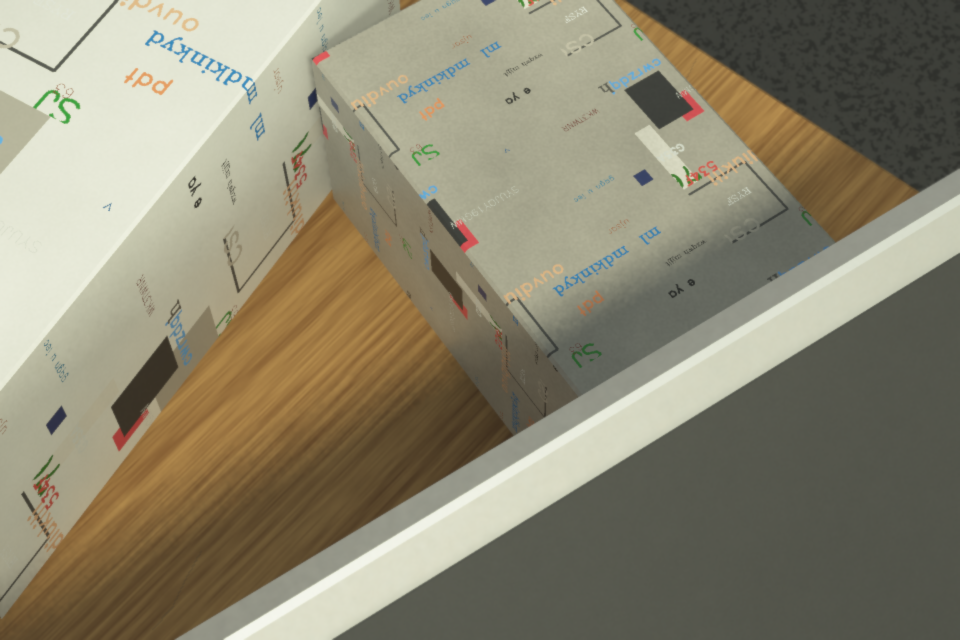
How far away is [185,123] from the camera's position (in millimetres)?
407

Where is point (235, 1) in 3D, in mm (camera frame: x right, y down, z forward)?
(-59, -77, 424)

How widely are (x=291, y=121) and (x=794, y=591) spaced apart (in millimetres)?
206

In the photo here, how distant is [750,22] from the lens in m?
1.34

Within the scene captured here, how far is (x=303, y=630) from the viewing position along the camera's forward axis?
0.25m

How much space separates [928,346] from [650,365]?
0.05 metres

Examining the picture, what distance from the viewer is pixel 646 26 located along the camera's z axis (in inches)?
20.21

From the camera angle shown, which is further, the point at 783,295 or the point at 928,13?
the point at 928,13

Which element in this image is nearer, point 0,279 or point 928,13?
point 0,279

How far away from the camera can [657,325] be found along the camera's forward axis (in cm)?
39.2

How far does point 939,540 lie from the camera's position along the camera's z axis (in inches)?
11.77

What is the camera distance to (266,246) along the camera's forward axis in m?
0.47

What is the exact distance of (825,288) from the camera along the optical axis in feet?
0.88

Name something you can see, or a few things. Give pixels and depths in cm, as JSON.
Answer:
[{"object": "box", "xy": [547, 190], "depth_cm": 40.9}]

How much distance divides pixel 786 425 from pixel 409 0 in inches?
10.94

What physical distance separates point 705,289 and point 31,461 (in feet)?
0.52

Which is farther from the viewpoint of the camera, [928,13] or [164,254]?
[928,13]

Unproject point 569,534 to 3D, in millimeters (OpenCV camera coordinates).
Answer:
(13, 32, 262)
